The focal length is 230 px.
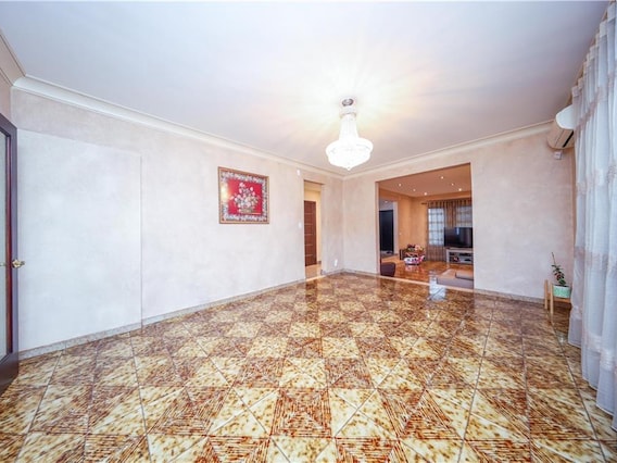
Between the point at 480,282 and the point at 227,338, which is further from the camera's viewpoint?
the point at 480,282

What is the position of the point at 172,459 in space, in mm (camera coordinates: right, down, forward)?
(-694, 1151, 1138)

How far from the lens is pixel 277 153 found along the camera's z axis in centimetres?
424

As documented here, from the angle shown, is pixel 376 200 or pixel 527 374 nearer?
pixel 527 374

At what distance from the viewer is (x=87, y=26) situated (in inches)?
62.7

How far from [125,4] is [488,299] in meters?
5.20

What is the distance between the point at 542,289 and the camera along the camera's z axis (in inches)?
135

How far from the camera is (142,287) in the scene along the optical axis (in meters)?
2.78

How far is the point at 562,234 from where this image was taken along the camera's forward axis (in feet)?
10.8

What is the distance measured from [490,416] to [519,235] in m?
3.27

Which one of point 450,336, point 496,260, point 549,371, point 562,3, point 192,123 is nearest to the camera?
point 562,3

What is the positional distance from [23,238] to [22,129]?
3.37ft

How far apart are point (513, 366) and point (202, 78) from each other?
3.72m

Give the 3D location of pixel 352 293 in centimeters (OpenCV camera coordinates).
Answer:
(75, 109, 402)

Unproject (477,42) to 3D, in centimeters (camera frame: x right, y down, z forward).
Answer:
(131, -147, 181)

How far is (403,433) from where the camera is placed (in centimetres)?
129

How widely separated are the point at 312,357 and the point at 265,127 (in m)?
2.88

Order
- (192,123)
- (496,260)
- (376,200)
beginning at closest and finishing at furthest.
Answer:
(192,123)
(496,260)
(376,200)

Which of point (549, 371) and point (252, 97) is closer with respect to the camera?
point (549, 371)

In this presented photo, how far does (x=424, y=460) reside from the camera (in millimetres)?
1137

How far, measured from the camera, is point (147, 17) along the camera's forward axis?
1540mm

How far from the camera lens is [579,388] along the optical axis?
1.66m

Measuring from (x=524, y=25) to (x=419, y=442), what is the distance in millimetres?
2817
